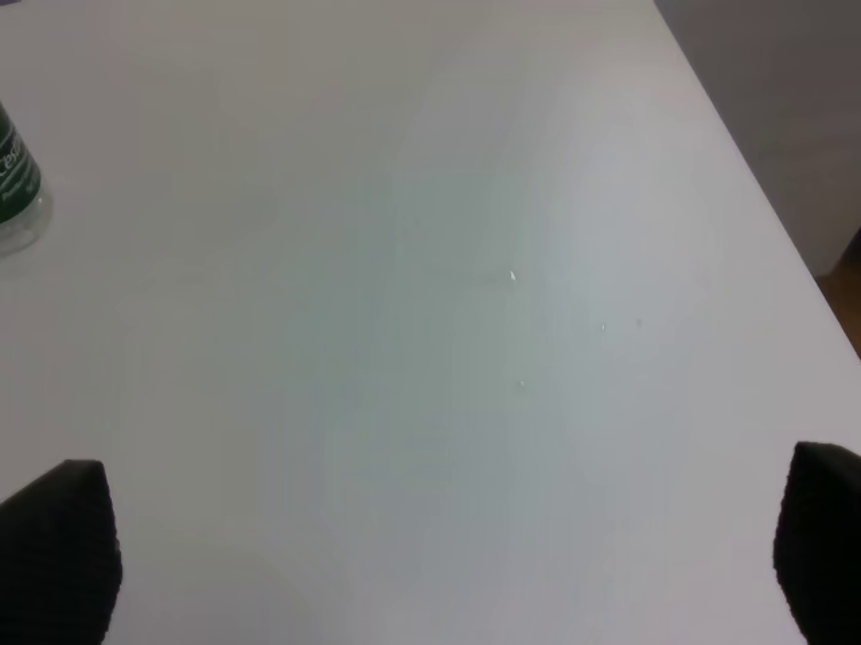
lateral offset of the bottle from the gripper fingers? (Unit: centimeters)

left 22.4 centimeters

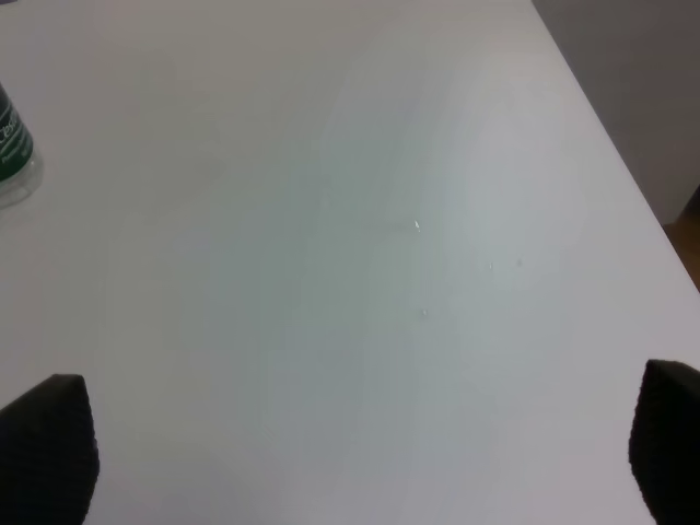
lateral offset of the bottle from the gripper fingers? (Unit: centimeters)

left 22.3 centimeters

